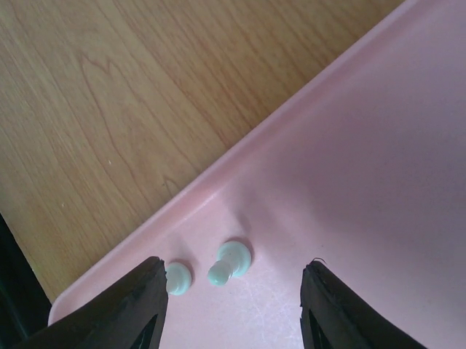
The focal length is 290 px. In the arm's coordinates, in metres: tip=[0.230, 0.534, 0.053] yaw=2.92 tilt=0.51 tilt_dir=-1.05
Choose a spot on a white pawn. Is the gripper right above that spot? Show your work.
White pawn: at (234, 254)
Spot straight below the gripper: (262, 245)
Gap right in the image ≈ -0.011 m
Gap up in the image ≈ -0.003 m
Image right, in the arm's axes = (cos(yaw), sin(yaw)) = (cos(2.92), sin(2.92)) = (-0.976, 0.220)
Image up, in the arm's axes = (-sin(yaw), cos(yaw)) = (-0.220, -0.976)
Move = gap right × image right + gap up × image up = -0.011 × (-0.976, 0.220) + (-0.003) × (-0.220, -0.976) = (0.011, 0.001) m
Goal = tip + move = (0.230, 0.534) + (0.011, 0.001) = (0.241, 0.535) m
Length of the move = √(0.011² + 0.001²) = 0.011 m
Lined up (within 0.02 m)? 0.011 < 0.02, so yes
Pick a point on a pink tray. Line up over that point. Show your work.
Pink tray: at (350, 177)
Spot straight below the gripper: (262, 245)
Gap right in the image ≈ 0.034 m
Gap up in the image ≈ 0.031 m
Image right, in the arm's axes = (cos(yaw), sin(yaw)) = (cos(2.92), sin(2.92)) = (-0.976, 0.220)
Image up, in the arm's axes = (-sin(yaw), cos(yaw)) = (-0.220, -0.976)
Move = gap right × image right + gap up × image up = 0.034 × (-0.976, 0.220) + 0.031 × (-0.220, -0.976) = (-0.040, -0.023) m
Goal = tip + move = (0.230, 0.534) + (-0.040, -0.023) = (0.190, 0.511) m
Length of the move = √((-0.040)² + (-0.023)²) = 0.046 m
Lined up to begin with (within 0.02 m)? 0.046 ≥ 0.02, so no
